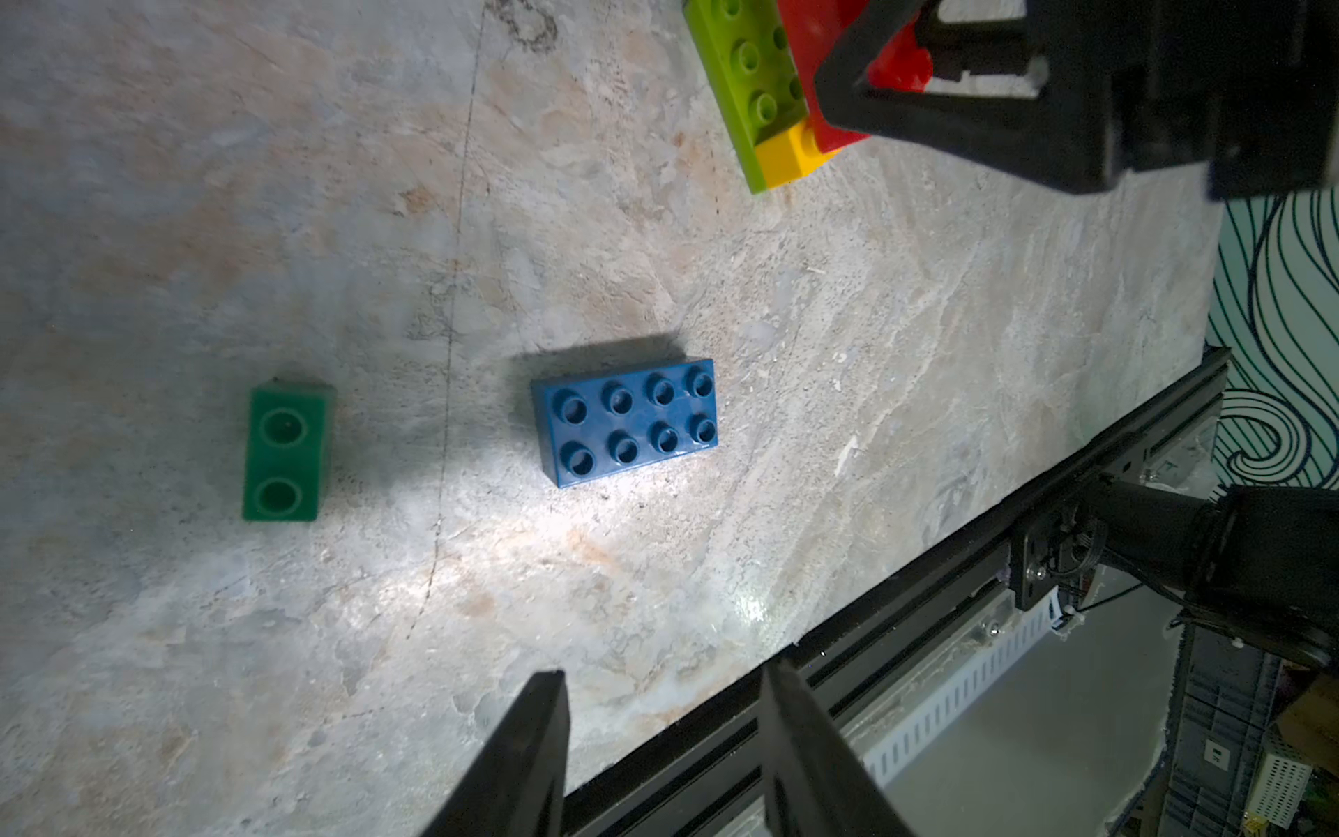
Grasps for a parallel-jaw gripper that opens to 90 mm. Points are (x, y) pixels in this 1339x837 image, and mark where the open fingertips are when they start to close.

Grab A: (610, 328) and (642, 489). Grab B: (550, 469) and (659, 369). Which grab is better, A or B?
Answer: A

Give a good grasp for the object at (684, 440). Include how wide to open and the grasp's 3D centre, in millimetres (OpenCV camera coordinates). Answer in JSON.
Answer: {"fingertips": [[614, 333], [631, 487]], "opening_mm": 54, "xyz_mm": [-14, -5, 171]}

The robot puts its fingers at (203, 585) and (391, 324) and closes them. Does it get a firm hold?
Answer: Yes

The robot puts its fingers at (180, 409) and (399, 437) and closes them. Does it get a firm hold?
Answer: Yes

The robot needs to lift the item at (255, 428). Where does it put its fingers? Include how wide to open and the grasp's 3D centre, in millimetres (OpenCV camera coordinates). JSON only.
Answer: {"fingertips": [[203, 439], [378, 451]], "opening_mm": 38, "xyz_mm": [-99, 5, 128]}

